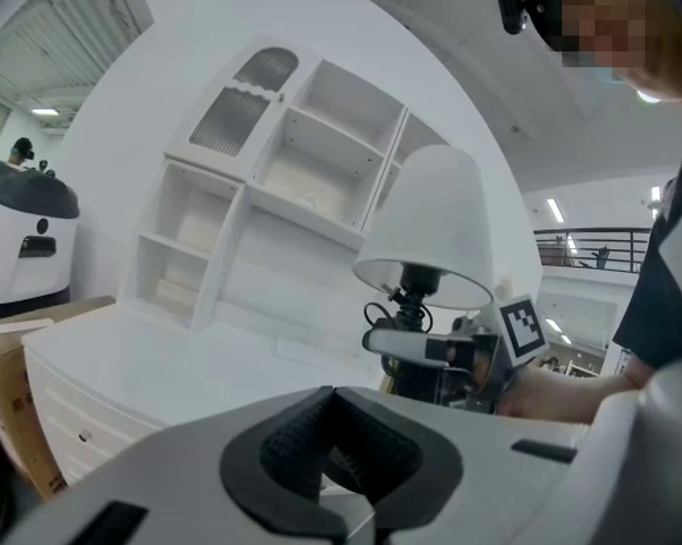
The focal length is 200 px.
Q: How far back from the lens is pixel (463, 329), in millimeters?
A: 197 mm.
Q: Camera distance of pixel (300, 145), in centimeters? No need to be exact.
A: Roughly 78 cm.
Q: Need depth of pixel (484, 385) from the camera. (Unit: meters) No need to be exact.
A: Somewhere near 0.14 m.
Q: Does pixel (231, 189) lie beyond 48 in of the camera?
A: no
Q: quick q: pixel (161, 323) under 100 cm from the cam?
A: yes
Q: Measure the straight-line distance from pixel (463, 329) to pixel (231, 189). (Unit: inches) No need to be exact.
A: Approximately 28 in.
